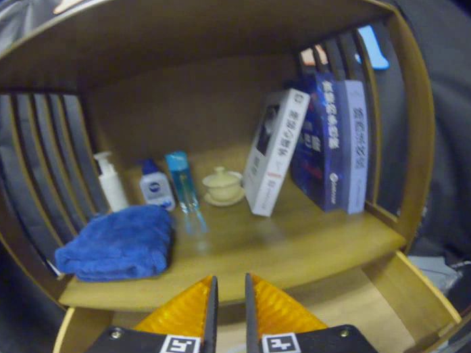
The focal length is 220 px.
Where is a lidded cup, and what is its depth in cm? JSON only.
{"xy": [223, 185], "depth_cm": 42.7}
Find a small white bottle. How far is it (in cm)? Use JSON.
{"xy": [157, 187], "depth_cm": 45.2}
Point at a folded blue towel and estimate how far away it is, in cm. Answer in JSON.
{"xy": [118, 243], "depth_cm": 27.2}
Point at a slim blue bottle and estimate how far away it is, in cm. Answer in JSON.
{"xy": [184, 185], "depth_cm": 44.6}
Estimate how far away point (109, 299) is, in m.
0.237
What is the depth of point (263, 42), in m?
0.342
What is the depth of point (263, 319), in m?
0.086
